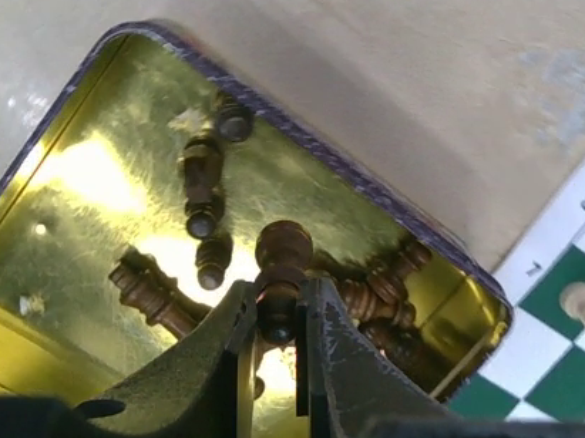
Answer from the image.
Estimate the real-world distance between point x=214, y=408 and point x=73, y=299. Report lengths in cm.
~19.5 centimetres
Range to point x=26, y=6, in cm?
~22.2 centimetres
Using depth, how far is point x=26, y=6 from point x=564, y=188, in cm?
~22.4 centimetres
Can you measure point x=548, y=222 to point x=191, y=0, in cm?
~17.3 centimetres
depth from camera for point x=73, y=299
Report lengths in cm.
~25.9 centimetres
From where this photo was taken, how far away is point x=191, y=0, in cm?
~22.4 centimetres
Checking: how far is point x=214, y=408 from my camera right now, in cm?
~8.1 centimetres
